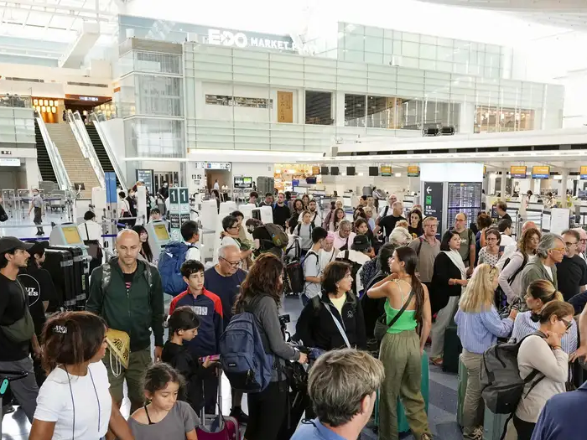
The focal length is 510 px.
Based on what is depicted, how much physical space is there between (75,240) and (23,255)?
16.2 feet

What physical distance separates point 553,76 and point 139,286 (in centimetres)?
5269

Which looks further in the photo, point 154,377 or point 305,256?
point 305,256

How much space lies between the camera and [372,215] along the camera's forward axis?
11.5m

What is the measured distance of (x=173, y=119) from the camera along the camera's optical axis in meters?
32.4

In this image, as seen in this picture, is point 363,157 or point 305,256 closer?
point 305,256

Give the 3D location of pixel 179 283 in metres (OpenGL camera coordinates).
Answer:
(-1.22, -0.70, -5.75)

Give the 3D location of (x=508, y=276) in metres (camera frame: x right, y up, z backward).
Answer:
(2.17, -0.57, -4.91)

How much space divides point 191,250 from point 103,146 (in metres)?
31.9

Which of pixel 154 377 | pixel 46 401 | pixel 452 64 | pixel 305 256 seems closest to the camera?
pixel 46 401

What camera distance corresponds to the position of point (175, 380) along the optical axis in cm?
289

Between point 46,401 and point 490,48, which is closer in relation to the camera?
point 46,401

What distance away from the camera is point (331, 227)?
944 cm

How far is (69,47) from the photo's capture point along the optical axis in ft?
147

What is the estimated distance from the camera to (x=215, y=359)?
373 centimetres

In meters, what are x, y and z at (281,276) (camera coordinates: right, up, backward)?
(-0.08, -0.40, -3.56)

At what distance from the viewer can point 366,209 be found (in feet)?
37.5

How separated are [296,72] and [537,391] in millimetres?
33215

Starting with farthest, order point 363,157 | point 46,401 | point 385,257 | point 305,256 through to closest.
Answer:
point 363,157, point 305,256, point 385,257, point 46,401

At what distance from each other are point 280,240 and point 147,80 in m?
27.3

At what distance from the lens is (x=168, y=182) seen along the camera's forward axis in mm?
33245

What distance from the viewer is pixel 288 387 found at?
343 centimetres

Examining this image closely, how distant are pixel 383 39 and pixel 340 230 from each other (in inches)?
1335
